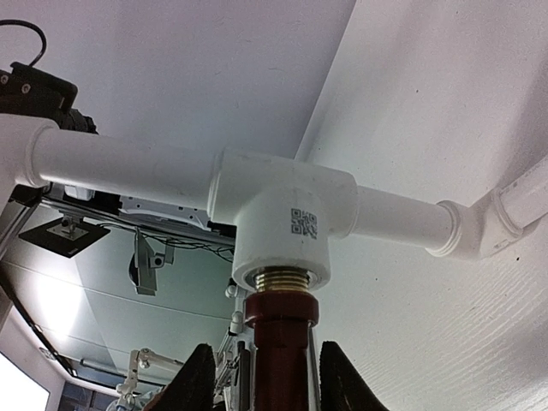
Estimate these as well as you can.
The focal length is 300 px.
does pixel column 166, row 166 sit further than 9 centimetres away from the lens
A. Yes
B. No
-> A
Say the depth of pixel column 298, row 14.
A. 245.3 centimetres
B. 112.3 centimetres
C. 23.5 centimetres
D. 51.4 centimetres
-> D
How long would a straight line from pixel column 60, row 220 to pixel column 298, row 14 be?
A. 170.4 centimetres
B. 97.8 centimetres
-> B
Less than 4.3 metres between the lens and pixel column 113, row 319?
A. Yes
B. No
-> A
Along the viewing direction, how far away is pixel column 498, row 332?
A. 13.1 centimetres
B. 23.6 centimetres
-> A
